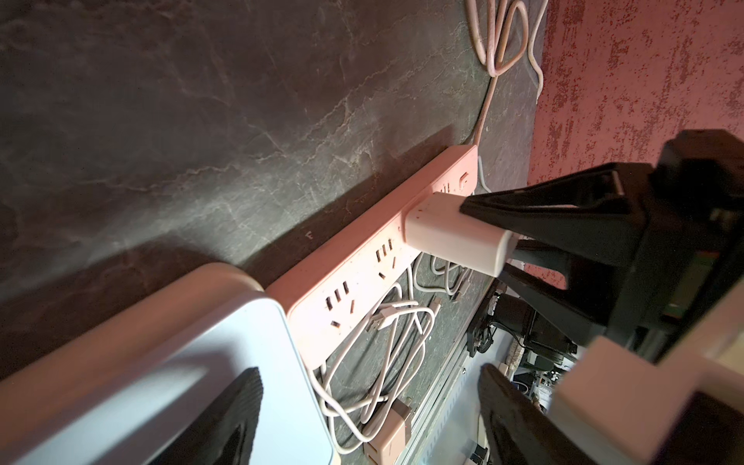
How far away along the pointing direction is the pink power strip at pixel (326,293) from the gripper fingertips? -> approx. 0.044 metres
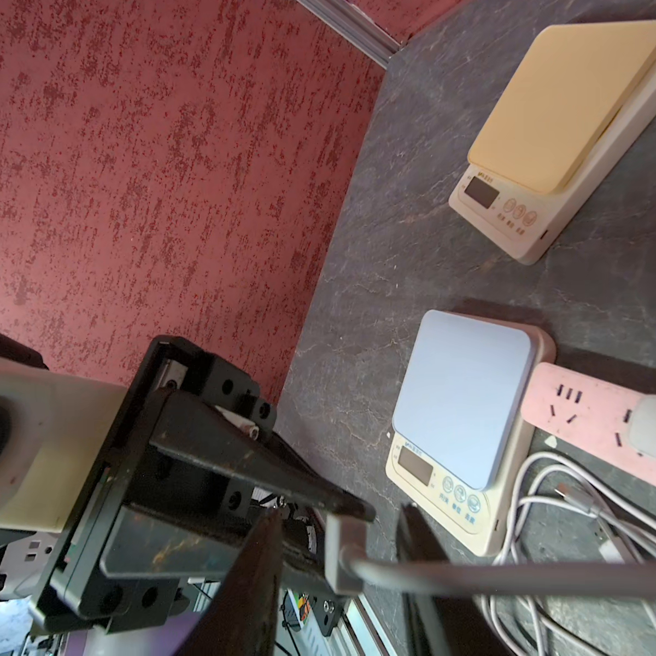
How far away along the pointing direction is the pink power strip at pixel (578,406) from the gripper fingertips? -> approx. 0.137 metres
